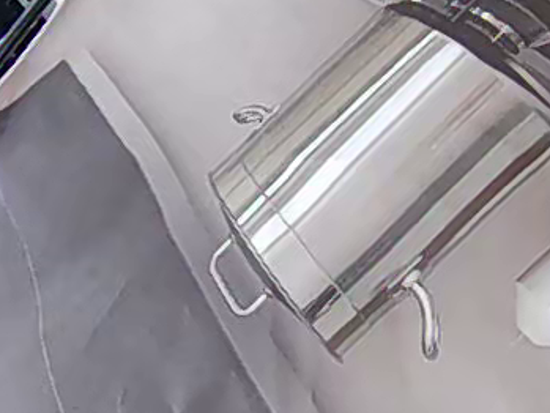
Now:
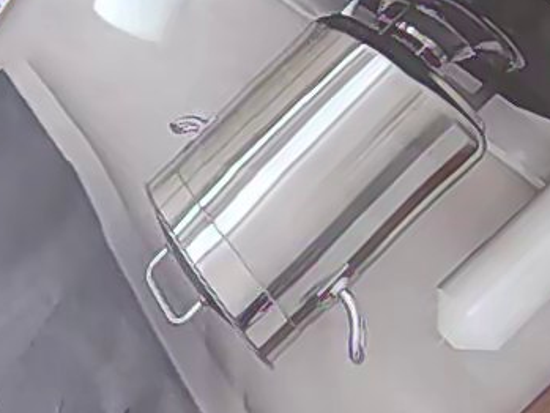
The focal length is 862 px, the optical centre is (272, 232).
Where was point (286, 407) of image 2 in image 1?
[355, 402]
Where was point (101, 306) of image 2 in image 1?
[164, 297]
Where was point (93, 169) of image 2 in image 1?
[156, 159]
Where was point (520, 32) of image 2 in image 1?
out of view
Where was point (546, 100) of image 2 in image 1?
out of view
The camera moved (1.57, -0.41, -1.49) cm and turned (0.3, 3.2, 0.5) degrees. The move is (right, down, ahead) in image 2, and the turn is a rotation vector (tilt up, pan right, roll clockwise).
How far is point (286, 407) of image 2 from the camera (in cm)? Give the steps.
Same point in image 1: (355, 402)
Lens distortion: small
Corrected for the turn = (355, 402) rotated by (-0.3, -3.2, -0.5) degrees = (308, 406)
Parallax in x = 308 - 286 = 22 px
Pixels from centre = 308 - 272 = 36 px
Depth = (focal length * move right - pixels from centre * move ahead) / parallax = (862 * 1.57 - 36 * (-1.49)) / 22 = (1353.34 - (-53.64)) / 22 = 1406.98 / 22 = 64.0 cm
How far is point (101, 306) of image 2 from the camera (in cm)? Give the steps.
Same point in image 1: (164, 297)
Lens distortion: small
Corrected for the turn = (164, 297) rotated by (-0.3, -3.2, -0.5) degrees = (115, 303)
Parallax in x = 115 - 101 = 14 px
Pixels from centre = 115 - 272 = -157 px
Depth = (focal length * move right - pixels from centre * move ahead) / parallax = (862 * 1.57 - (-157) * (-1.49)) / 14 = (1353.34 - 233.93) / 14 = 1119.41 / 14 = 80.0 cm
